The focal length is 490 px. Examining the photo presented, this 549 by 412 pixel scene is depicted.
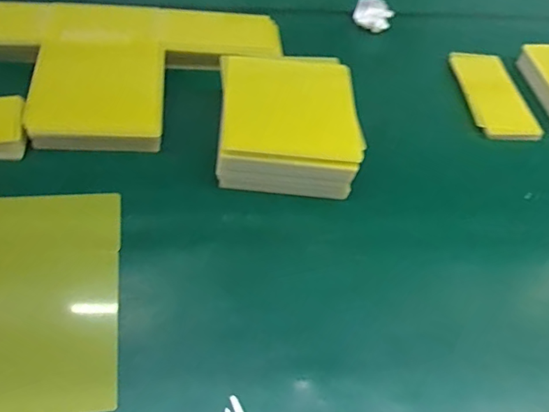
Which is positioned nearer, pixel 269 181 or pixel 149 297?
pixel 149 297

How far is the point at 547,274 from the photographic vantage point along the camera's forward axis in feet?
1.680

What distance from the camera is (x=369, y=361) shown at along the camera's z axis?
428mm

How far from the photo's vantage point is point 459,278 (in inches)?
19.29

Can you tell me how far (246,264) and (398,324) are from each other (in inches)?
5.73

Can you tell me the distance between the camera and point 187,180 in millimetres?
517

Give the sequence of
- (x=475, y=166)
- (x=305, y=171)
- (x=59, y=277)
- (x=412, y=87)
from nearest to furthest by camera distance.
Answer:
1. (x=59, y=277)
2. (x=305, y=171)
3. (x=475, y=166)
4. (x=412, y=87)

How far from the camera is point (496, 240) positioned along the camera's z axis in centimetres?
52.7

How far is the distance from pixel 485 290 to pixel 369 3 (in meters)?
0.460

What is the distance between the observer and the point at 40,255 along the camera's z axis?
0.393m

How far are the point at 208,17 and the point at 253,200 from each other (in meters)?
0.248

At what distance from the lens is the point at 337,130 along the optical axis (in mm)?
548

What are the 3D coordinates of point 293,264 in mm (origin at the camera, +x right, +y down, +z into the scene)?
(17, 56, 475)

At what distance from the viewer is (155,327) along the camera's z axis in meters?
0.406

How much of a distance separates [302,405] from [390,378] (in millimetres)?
79

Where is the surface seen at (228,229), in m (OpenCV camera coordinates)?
(-0.046, 0.023, 0.490)

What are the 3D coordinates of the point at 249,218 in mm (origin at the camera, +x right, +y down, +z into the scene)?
(-27, 13, 503)

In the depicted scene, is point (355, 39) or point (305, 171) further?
point (355, 39)

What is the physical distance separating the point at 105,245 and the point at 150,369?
0.117 m

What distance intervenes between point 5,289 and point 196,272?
16.3 centimetres

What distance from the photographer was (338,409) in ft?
1.312

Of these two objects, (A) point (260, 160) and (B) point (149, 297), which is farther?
(A) point (260, 160)

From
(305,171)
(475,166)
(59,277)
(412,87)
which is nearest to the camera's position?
(59,277)
